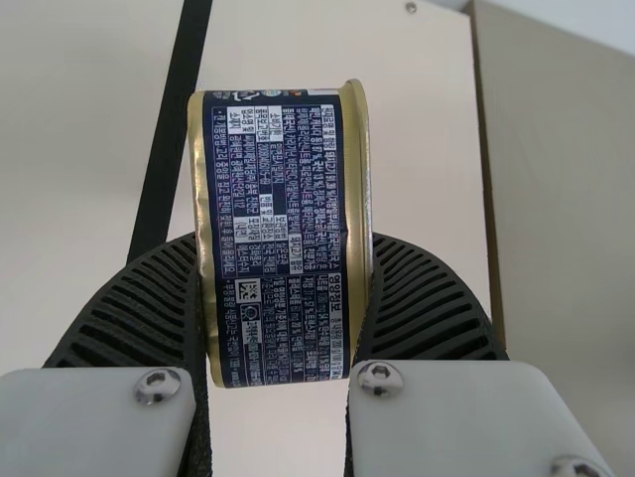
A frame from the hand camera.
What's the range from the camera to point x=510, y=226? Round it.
43 centimeters.

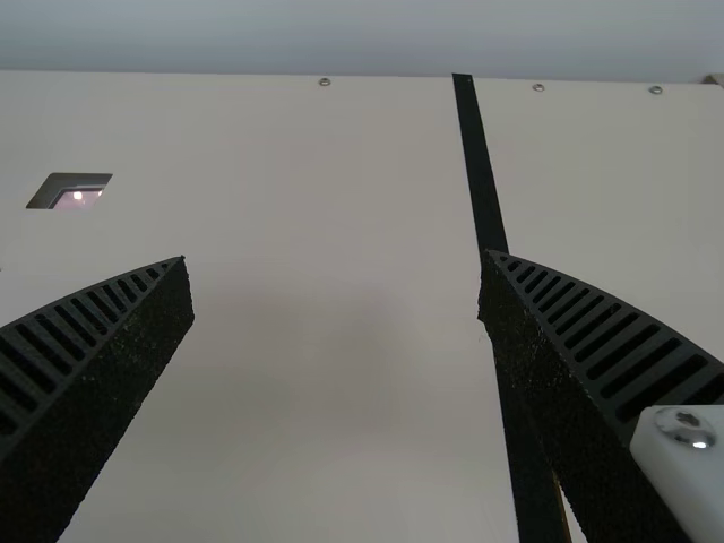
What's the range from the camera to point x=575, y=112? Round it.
47 centimeters.

